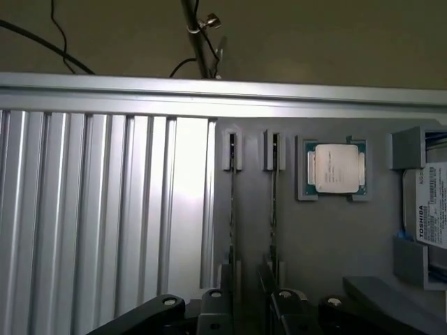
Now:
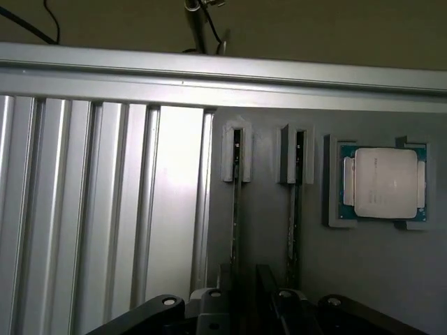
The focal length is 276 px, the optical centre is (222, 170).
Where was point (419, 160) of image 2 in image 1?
[360, 152]
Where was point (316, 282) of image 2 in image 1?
[291, 240]
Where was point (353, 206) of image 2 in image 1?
[314, 185]
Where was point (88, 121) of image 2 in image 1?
[123, 130]
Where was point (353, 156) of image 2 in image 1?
[314, 150]
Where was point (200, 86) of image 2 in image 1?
[204, 102]
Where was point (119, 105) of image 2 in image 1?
[146, 117]
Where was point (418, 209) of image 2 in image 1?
[360, 186]
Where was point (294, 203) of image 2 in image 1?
[273, 184]
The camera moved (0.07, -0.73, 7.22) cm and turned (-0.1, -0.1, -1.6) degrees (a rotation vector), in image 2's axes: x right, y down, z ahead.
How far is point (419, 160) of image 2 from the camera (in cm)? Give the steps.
Match in image 1: (360, 152)
Lens distortion: small
Corrected for the turn = (360, 152) rotated by (0.1, 0.1, 1.6) degrees = (361, 155)
Parallax in x = 361 - 419 = -58 px
Pixels from centre = 361 - 222 = 139 px
Depth = (focal length * move right - pixels from centre * move ahead) / parallax = (276 * 0.07 - 139 * 7.22) / (-58) = (19.32 - 1003.58) / (-58) = -984.26 / (-58) = 17.0 cm
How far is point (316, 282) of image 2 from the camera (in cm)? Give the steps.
Match in image 1: (291, 240)
Lens distortion: small
Corrected for the turn = (291, 240) rotated by (0.1, 0.1, 1.6) degrees = (290, 241)
Parallax in y = 241 - 282 = -41 px
Pixels from centre = 241 - 170 = 71 px
Depth = (focal length * move down - pixels from centre * move ahead) / parallax = (276 * (-0.73) - 71 * 7.22) / (-41) = (-201.48 - 512.62) / (-41) = -714.1 / (-41) = 17.4 cm
